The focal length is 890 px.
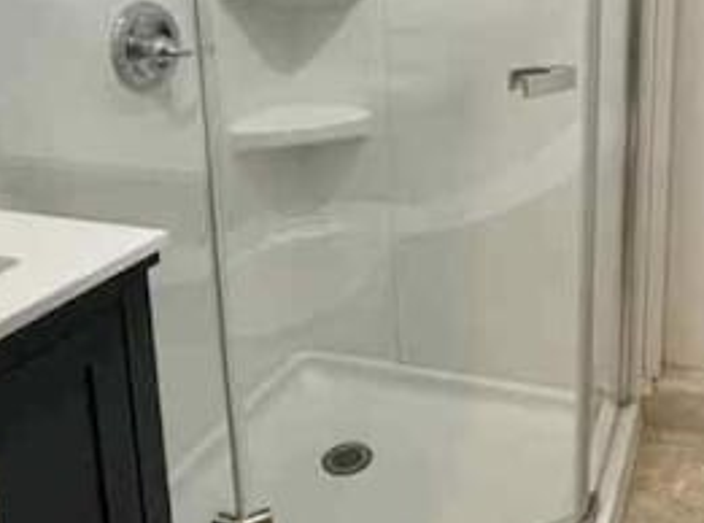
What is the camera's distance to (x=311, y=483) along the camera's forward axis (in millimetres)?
1958

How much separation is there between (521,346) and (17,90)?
120 cm

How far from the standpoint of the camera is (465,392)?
7.13ft

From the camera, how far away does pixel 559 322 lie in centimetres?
197

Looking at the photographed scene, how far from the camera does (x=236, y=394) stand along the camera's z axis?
1817mm

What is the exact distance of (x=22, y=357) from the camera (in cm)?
97

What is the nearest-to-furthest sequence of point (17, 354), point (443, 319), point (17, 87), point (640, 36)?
point (17, 354)
point (17, 87)
point (640, 36)
point (443, 319)

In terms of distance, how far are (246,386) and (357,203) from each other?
1.59 feet

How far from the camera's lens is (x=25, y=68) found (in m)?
1.49

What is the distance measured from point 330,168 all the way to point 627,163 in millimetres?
698

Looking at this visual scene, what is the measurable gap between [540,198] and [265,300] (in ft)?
2.19

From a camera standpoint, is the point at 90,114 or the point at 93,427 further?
the point at 90,114

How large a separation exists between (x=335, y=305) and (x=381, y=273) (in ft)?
0.45

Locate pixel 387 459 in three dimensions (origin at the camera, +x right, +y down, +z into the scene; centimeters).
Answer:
(9, 42, 204)

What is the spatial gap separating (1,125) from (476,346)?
117 cm

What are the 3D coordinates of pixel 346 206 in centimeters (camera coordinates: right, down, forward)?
(-1, -14, 217)

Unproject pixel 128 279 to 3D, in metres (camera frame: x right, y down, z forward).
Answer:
(-0.25, 0.01, 1.10)

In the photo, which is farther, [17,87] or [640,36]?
[640,36]

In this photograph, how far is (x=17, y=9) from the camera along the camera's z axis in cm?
146

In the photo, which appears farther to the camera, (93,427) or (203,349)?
(203,349)

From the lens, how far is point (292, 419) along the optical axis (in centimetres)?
212

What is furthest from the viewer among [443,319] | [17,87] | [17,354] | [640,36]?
[443,319]

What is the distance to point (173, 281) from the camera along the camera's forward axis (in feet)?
5.96
